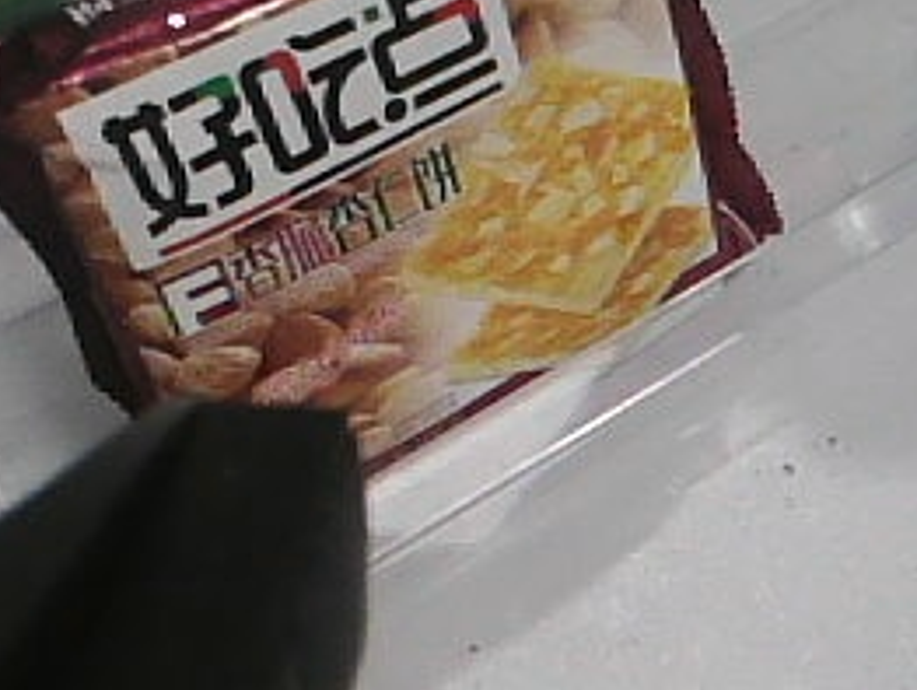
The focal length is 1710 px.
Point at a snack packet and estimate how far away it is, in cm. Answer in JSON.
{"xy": [376, 155], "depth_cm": 32.0}
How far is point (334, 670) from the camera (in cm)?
10.8
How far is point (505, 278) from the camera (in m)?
0.352
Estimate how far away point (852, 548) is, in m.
0.371
